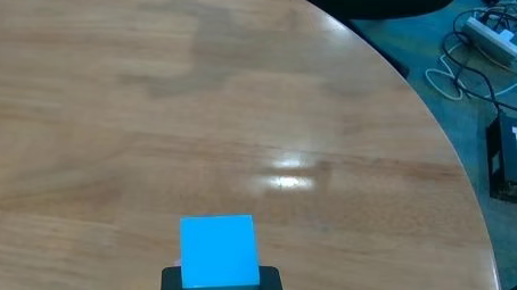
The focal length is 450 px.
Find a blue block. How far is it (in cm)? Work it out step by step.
Location: (219, 259)
Edge pixels: (181, 263), (257, 261)
Size in the image = √((257 − 181)² + (263 − 261)²) = 76 px
True size ≈ 2.8 cm
Distance from the camera = focal length × true size / size in the image = 450 × 2.8 / 76 = 16.6 cm
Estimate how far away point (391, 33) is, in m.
1.514
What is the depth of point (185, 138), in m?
0.330
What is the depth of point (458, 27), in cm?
151.7
